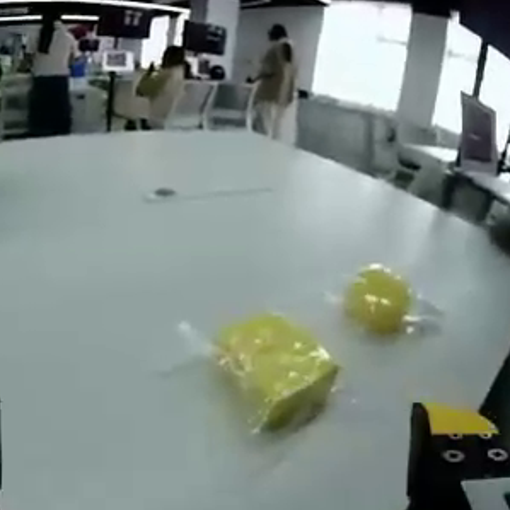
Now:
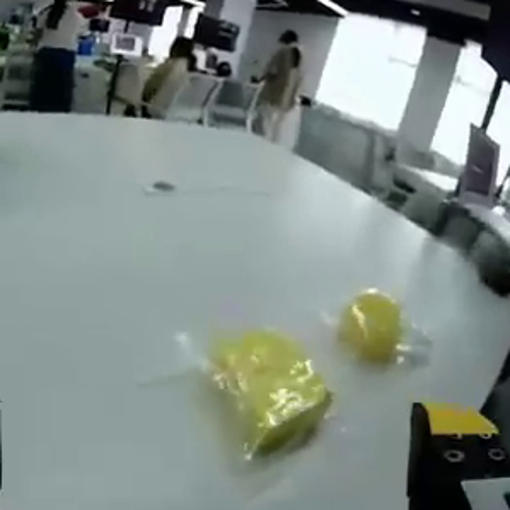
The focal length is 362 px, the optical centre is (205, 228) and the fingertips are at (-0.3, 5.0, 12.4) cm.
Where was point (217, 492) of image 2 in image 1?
[223, 476]
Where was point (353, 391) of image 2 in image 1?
[362, 363]
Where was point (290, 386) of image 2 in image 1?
[296, 363]
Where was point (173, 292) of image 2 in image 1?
[175, 290]
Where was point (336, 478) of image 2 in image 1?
[347, 450]
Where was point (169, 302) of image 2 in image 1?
[173, 302]
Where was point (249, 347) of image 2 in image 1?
[253, 330]
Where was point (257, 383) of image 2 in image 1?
[261, 362]
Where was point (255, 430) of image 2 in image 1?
[261, 407]
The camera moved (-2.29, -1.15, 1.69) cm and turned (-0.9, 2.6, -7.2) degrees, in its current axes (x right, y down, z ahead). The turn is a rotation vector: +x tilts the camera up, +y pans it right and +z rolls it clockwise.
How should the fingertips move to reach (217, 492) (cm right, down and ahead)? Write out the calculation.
Same point in image 1: (223, 476)
Lens distortion: too large to triangulate
Estimated depth ≈ 19.5 cm
Right of the camera ≈ 0.8 cm
Down from the camera ≈ 17.7 cm
From the fingertips = (right, down, depth) − fingertips = (0.8, 17.7, 19.5) − (-0.3, 5.0, 12.4) = (1.1, 12.7, 7.1) cm
Between the fingers? no
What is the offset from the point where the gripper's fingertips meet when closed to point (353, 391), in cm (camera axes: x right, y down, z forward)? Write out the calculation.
Same point in image 1: (362, 363)
Lens distortion: too large to triangulate
Estimated depth ≈ 30.8 cm
Right of the camera ≈ 14.6 cm
Down from the camera ≈ 16.0 cm
From the fingertips = (right, down, depth) − fingertips = (14.6, 16.0, 30.8) − (-0.3, 5.0, 12.4) = (14.9, 11.0, 18.4) cm
Between the fingers? no
